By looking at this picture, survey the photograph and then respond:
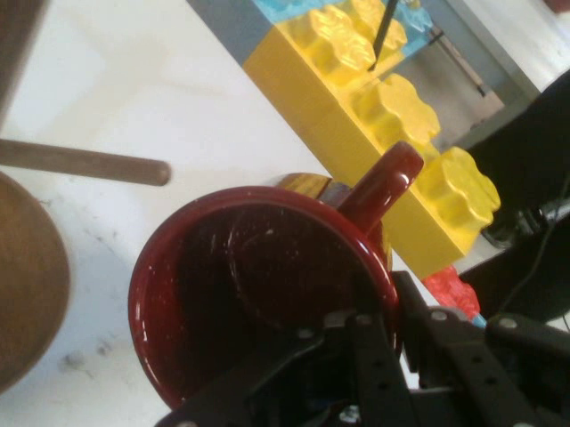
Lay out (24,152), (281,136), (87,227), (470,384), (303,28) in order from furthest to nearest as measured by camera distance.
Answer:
(303,28) > (281,136) > (87,227) > (24,152) > (470,384)

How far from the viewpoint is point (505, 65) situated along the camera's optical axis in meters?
1.133

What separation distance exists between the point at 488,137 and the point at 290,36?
0.560 meters

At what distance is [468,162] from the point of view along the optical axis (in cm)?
85.4

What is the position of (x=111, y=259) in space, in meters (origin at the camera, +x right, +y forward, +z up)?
(-0.113, 0.350, -0.030)

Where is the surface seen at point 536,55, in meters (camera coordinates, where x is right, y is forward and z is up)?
(0.570, 1.236, 0.358)

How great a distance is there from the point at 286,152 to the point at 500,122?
84.3 cm

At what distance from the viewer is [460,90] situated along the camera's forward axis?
243.4 centimetres

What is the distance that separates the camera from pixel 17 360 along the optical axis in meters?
0.283

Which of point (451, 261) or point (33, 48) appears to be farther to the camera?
point (451, 261)

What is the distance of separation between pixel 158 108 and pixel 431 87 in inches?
79.51

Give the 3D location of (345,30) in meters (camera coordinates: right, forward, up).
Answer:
(0.091, 0.833, 0.281)

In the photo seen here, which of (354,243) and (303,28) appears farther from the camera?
(303,28)

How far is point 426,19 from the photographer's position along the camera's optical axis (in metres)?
1.076

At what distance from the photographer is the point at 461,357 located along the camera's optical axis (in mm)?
114

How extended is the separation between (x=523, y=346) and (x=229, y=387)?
0.232ft

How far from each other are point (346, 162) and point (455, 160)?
0.549ft

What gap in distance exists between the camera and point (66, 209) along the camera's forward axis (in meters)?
0.348

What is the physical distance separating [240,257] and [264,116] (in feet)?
1.000

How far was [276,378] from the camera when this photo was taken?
121mm

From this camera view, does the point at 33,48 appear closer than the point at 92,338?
No

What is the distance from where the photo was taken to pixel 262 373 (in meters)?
0.120

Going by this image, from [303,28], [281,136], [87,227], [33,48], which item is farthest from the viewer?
[303,28]
